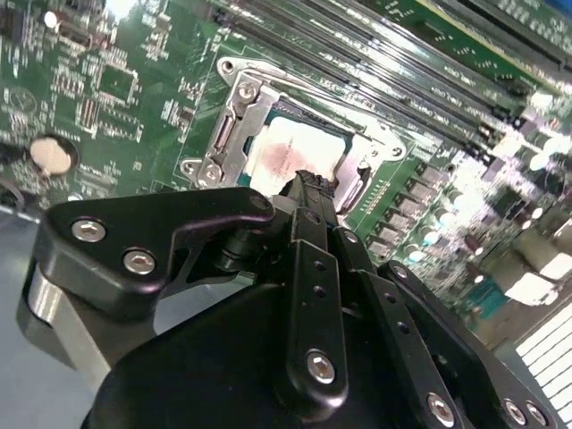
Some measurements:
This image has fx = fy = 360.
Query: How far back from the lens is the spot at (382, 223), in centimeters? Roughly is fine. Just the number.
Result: 20
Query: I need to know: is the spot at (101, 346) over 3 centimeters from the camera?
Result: Yes
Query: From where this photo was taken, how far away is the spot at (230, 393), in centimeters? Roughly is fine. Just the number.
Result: 6
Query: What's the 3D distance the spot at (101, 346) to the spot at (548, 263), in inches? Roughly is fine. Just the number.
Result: 8
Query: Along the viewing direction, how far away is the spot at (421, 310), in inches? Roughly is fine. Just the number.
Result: 4
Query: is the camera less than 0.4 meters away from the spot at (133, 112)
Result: Yes
